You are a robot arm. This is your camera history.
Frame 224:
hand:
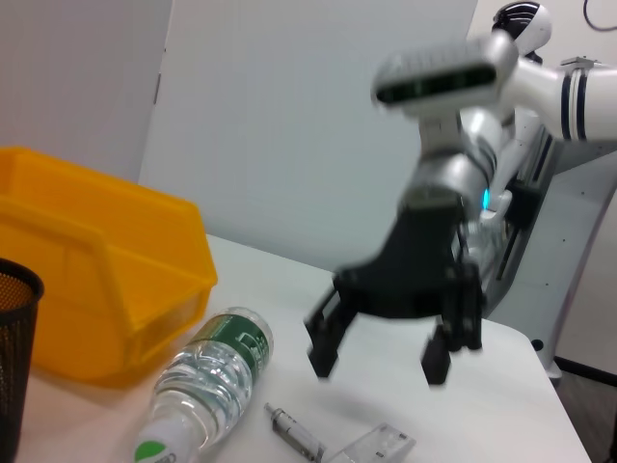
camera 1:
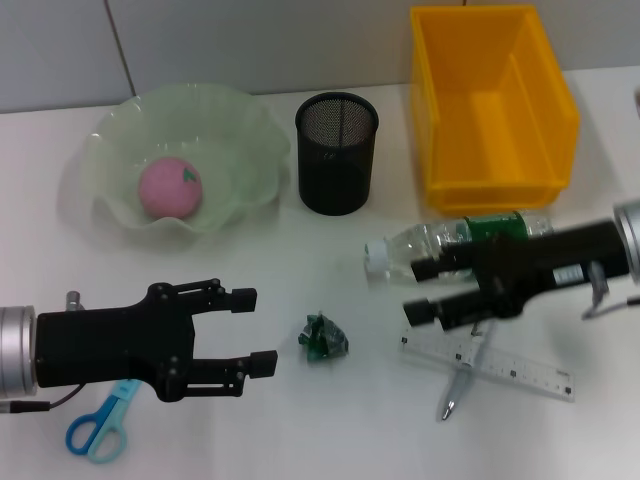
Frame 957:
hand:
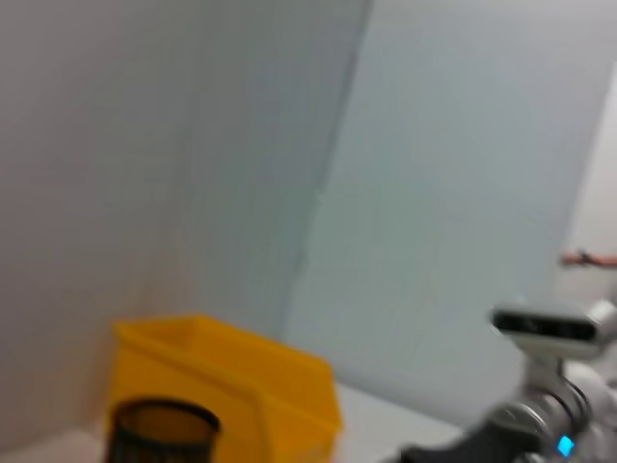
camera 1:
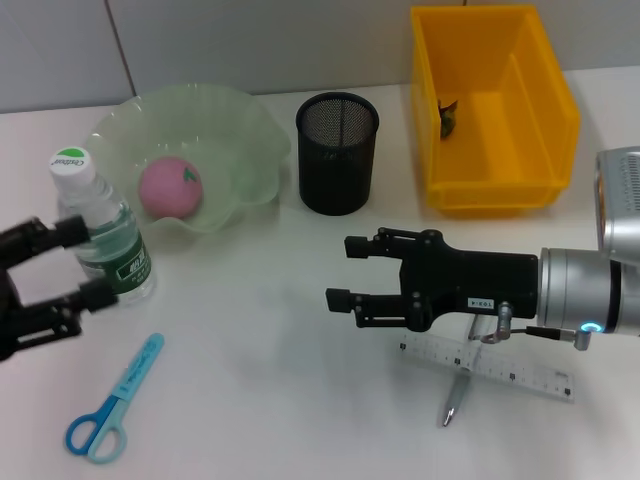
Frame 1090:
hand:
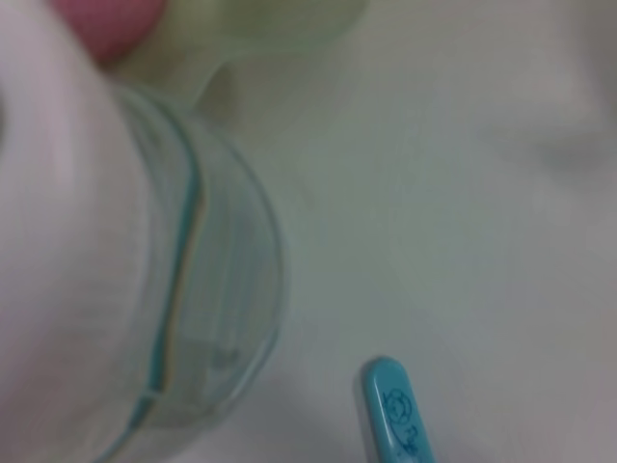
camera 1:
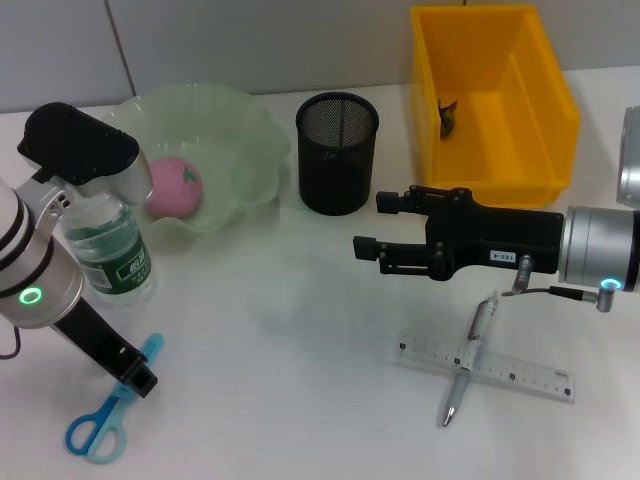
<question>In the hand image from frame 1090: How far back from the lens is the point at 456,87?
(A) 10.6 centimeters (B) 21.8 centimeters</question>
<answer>(B) 21.8 centimeters</answer>
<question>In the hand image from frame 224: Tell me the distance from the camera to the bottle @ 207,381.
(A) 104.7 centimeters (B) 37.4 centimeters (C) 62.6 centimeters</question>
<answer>(B) 37.4 centimeters</answer>
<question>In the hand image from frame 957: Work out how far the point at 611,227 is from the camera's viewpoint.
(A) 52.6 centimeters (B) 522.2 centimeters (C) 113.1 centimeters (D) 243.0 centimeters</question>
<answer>(D) 243.0 centimeters</answer>
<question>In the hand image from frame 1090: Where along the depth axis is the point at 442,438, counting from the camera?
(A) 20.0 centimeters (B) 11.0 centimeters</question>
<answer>(A) 20.0 centimeters</answer>
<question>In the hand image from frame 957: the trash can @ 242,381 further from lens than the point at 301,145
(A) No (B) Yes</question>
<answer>(A) No</answer>
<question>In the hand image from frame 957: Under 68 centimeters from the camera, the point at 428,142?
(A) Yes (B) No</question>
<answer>(B) No</answer>
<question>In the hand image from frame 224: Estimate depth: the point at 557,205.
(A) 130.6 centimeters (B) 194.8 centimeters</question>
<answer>(B) 194.8 centimeters</answer>
